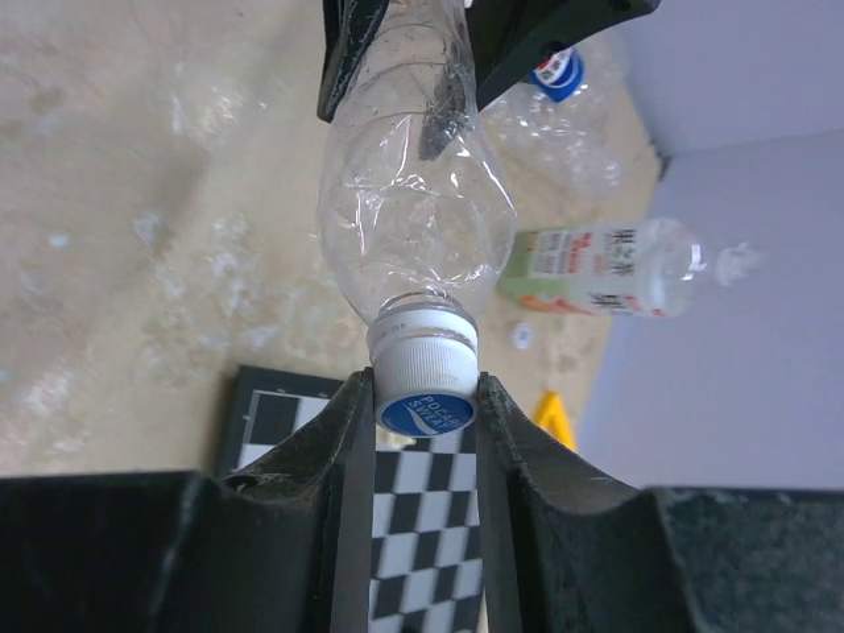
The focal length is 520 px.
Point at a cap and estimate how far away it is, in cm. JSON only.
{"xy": [423, 348], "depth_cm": 13.4}
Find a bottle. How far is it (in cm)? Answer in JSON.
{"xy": [417, 216], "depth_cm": 15.3}
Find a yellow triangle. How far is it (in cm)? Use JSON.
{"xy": [549, 416], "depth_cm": 61.6}
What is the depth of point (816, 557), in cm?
3.1
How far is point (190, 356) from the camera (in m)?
0.333
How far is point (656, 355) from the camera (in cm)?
71.6
